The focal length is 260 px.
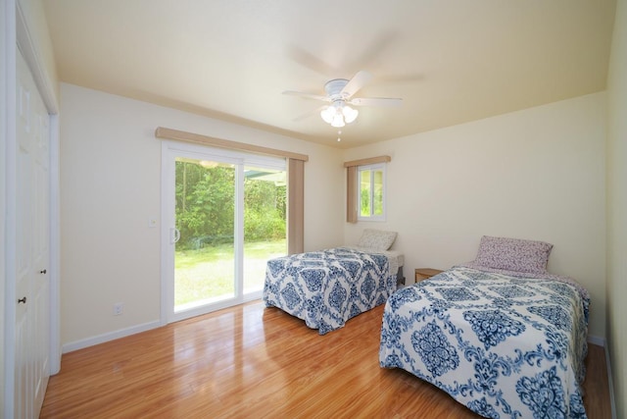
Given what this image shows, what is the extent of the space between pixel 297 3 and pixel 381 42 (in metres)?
0.65

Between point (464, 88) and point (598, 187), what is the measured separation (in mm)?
1675

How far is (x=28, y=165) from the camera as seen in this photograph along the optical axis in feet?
4.63

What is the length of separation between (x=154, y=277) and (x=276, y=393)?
1935 millimetres

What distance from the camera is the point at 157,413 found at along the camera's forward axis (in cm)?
171

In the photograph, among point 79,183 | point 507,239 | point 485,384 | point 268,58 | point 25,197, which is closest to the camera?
point 25,197

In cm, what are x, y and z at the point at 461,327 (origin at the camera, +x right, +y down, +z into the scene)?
(99, 78, 175)

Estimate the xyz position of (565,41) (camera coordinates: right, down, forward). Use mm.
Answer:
(1732, -1150, 1806)

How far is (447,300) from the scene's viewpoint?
78.6 inches

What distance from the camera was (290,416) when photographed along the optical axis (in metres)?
1.69

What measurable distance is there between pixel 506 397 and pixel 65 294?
3562mm

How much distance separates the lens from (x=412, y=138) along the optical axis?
4.02 m

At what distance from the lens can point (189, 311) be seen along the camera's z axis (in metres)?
3.20

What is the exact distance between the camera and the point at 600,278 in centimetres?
259

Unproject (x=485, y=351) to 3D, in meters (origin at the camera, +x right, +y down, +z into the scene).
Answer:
(1.08, 0.89, 1.65)

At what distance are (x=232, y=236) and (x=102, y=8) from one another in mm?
2612

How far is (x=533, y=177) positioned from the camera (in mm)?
2975

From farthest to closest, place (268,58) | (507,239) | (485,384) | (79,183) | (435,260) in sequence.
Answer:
1. (435,260)
2. (507,239)
3. (79,183)
4. (268,58)
5. (485,384)

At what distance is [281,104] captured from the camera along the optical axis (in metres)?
2.88

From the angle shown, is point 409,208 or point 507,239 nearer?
point 507,239

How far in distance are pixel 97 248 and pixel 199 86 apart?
73.7 inches

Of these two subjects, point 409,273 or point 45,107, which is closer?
point 45,107

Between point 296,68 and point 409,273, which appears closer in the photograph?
point 296,68
